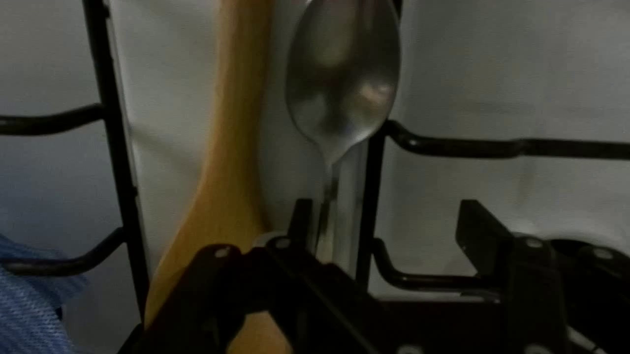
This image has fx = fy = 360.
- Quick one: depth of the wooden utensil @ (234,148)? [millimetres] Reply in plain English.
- Depth: 148 mm.
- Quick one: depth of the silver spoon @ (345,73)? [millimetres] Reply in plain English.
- Depth: 135 mm.
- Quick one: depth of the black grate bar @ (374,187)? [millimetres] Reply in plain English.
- Depth: 176 mm.
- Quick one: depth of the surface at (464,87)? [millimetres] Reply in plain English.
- Depth: 162 mm.
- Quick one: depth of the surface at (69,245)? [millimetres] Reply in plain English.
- Depth: 190 mm.
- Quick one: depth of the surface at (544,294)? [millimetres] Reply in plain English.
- Depth: 89 mm.
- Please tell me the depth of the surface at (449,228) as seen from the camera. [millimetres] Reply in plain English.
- Looks like 190 mm.
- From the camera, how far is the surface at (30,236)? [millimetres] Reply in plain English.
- Roughly 188 mm from the viewpoint.
